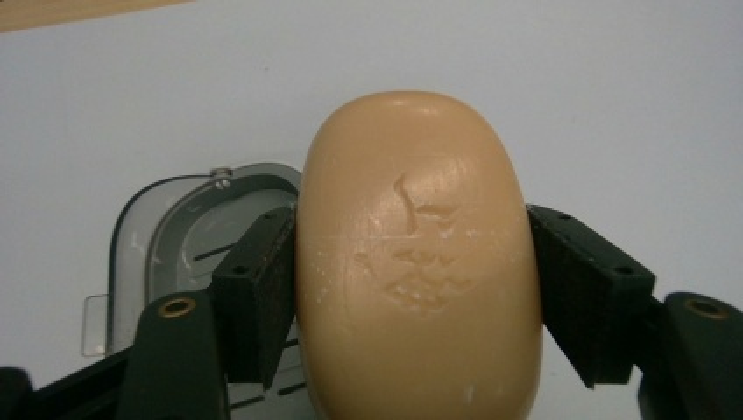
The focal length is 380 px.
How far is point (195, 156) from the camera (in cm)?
23.2
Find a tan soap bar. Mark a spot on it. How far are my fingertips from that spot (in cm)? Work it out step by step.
Where the fingertips would meet: pixel (404, 235), depth: about 11.4 cm
Tan soap bar: pixel (419, 314), depth: about 7.5 cm
Forward = object depth - fingertip depth = 7.5 - 11.4 = -3.9 cm
Right of the fingertips: about 0.0 cm
Down from the fingertips: about 1.3 cm
Distance = sqrt(forward^2 + right^2 + down^2) = sqrt((-3.9)^2 + 0.0^2 + 1.3^2) = 4.1 cm
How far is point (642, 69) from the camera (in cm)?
28.2
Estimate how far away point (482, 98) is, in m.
0.262
